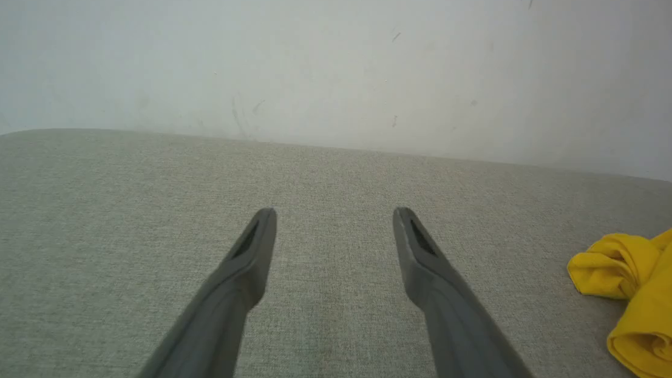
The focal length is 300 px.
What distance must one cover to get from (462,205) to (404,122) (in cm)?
24.7

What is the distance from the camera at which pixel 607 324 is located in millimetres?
197

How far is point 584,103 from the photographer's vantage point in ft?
1.604

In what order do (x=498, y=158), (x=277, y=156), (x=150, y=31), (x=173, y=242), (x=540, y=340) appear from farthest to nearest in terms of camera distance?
1. (x=498, y=158)
2. (x=150, y=31)
3. (x=277, y=156)
4. (x=173, y=242)
5. (x=540, y=340)

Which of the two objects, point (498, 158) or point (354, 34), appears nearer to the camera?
point (354, 34)

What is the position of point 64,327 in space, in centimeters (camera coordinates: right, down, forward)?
(-14.9, 7.6, 16.7)

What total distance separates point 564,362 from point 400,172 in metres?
0.215

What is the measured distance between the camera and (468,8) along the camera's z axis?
0.397m

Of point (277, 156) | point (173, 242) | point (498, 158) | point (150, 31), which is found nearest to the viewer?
point (173, 242)

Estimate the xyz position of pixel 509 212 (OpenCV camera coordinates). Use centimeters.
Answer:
(17.1, 2.3, 29.2)

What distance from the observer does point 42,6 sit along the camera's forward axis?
1.266ft

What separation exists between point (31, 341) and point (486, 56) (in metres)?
0.557

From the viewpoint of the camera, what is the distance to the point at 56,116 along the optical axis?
48.4 centimetres

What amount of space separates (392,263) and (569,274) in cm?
14.2

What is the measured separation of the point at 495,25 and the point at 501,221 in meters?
0.308

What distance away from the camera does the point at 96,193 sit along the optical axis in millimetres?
264

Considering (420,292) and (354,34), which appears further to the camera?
(354,34)

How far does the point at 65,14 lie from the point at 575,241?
26.23 inches

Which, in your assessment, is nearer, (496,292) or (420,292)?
(420,292)

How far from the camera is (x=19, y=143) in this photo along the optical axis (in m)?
0.338

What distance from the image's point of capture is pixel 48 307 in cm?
17.6

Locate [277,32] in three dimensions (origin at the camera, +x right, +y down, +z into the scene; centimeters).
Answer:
(-8.3, -22.1, 41.5)

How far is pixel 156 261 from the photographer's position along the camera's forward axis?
0.208 m
